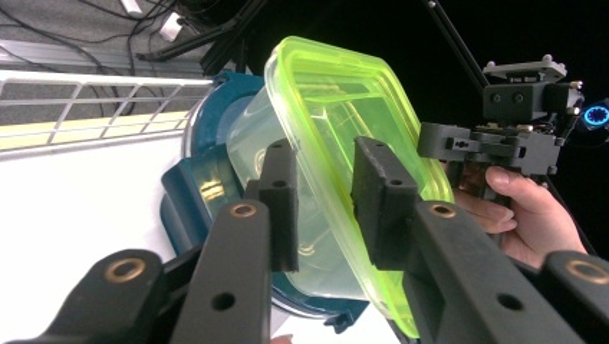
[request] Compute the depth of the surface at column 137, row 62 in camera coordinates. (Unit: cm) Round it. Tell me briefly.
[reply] Close to 132 cm.
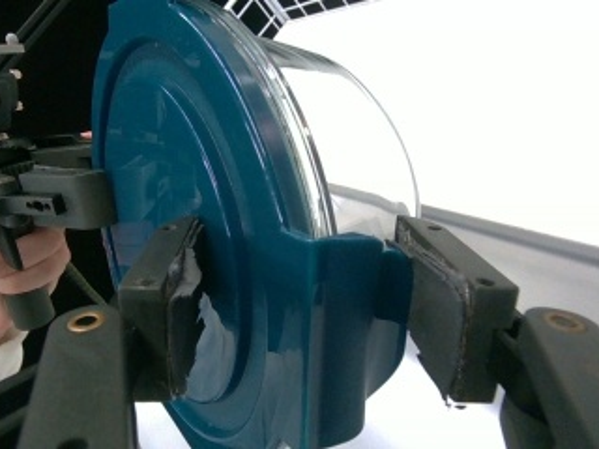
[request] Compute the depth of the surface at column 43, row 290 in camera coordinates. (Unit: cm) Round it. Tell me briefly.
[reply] Close to 23 cm.
